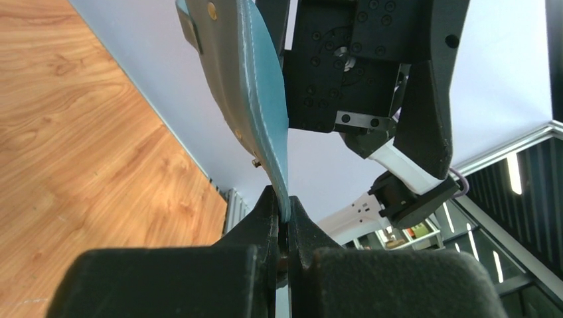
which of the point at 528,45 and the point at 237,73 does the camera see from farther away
The point at 528,45.
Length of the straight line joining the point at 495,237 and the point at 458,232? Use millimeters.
528 millimeters.
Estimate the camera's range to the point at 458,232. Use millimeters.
4161 millimeters.
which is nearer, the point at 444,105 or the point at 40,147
The point at 444,105.
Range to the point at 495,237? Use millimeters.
3671 millimeters.
